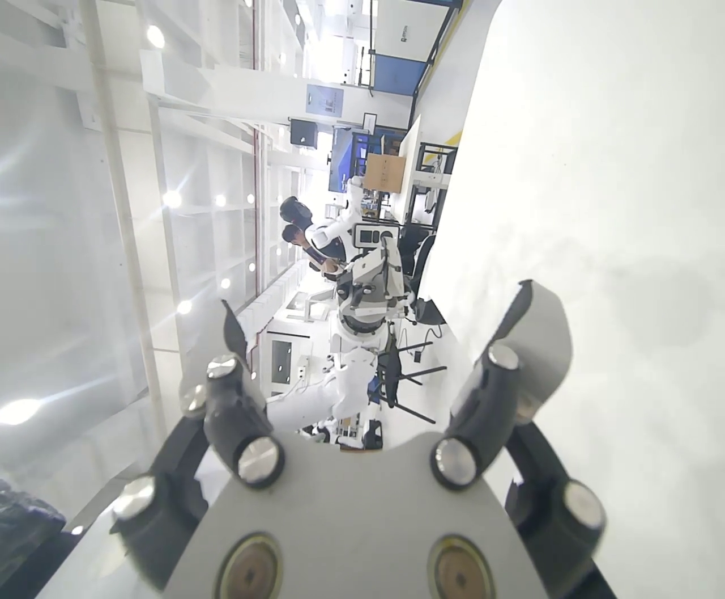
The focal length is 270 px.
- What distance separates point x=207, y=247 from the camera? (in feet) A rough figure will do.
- around 14 feet
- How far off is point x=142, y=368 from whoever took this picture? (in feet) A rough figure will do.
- around 12 feet
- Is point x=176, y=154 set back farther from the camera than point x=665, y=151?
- yes
